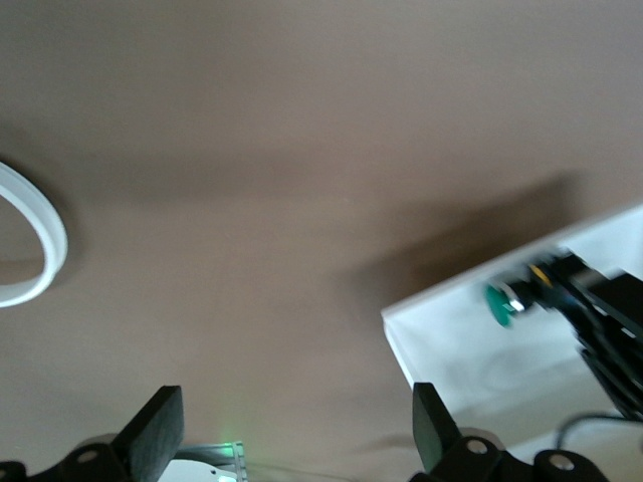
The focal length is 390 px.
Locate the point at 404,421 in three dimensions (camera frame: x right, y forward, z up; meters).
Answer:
(0.130, 0.631, -0.287)

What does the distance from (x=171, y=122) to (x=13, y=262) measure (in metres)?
0.22

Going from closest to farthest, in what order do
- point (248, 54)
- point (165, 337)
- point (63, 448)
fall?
point (248, 54)
point (165, 337)
point (63, 448)

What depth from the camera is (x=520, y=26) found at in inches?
11.50

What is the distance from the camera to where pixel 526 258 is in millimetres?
338

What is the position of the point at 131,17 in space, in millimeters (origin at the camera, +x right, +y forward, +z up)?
(-132, 263, 155)

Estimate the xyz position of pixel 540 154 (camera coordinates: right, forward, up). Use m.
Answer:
(0.201, 0.360, 0.085)

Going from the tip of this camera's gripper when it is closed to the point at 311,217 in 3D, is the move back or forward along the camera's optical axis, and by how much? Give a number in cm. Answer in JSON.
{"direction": "forward", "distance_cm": 21.2}

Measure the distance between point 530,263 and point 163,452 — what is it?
318 millimetres

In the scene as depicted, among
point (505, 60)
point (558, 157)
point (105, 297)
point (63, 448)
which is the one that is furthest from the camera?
point (63, 448)

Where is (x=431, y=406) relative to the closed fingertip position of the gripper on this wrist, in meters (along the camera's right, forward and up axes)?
(0.046, -0.036, 0.009)

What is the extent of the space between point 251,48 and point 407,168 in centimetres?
16.5

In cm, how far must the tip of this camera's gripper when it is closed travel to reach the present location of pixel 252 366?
35.8

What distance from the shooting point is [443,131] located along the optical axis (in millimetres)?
337

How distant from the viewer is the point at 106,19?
0.26 m

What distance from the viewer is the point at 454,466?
9.6 cm

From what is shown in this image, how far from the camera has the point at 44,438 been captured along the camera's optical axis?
0.54m

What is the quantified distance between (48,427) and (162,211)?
1.313ft

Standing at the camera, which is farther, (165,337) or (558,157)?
(165,337)

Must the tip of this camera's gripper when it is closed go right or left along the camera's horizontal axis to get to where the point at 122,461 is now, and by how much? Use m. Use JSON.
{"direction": "left", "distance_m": 0.046}

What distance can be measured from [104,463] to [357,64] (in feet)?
0.95

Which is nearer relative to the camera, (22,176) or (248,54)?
(248,54)

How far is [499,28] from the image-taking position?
292 millimetres

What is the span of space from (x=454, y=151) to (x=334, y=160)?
109 millimetres

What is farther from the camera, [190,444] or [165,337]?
[190,444]

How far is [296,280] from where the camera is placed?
1.386 ft

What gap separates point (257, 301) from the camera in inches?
17.11
